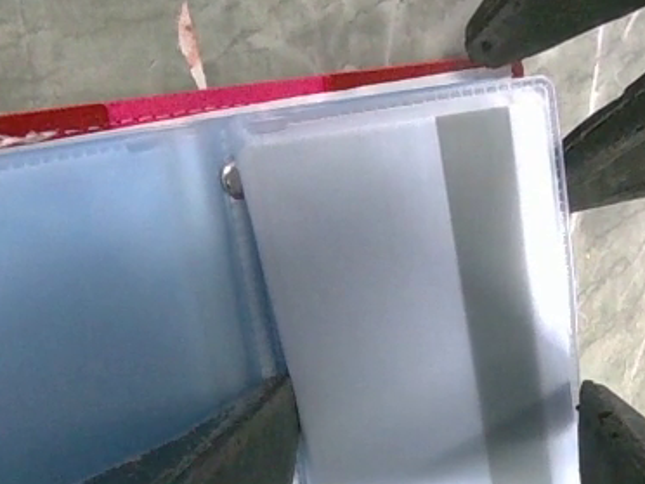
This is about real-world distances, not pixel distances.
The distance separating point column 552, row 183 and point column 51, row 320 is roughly 0.08 meters.
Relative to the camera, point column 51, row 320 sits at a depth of 0.12 meters.
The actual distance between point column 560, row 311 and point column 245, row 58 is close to 0.07 meters.
